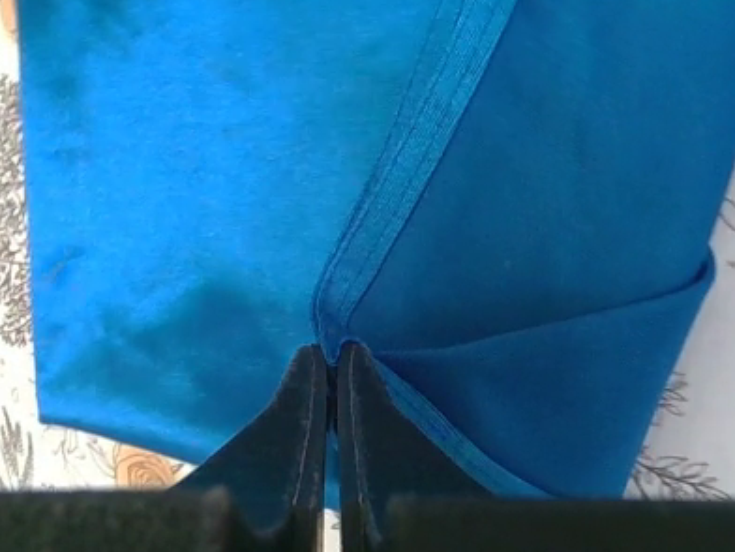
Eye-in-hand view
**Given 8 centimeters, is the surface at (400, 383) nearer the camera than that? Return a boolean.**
False

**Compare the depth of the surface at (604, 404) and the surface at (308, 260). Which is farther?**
The surface at (308, 260)

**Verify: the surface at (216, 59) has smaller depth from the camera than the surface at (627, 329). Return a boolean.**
False

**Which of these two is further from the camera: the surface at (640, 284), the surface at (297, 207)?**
The surface at (297, 207)

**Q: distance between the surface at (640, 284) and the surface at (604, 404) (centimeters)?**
Roughly 2.5 centimeters

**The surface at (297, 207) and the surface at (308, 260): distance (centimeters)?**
Roughly 1.3 centimeters

